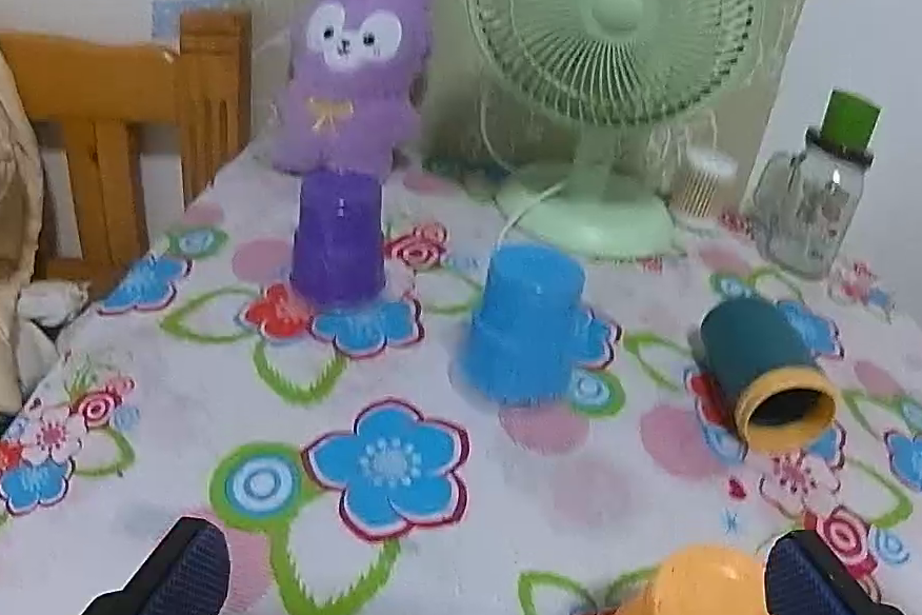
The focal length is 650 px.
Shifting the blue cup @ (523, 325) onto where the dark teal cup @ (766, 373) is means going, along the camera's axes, 14.7 centimeters right, 2.8 centimeters down and 1.8 centimeters forward.
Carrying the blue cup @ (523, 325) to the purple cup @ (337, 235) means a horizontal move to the left in the frame.
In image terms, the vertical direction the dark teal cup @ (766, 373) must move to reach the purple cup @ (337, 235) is up.
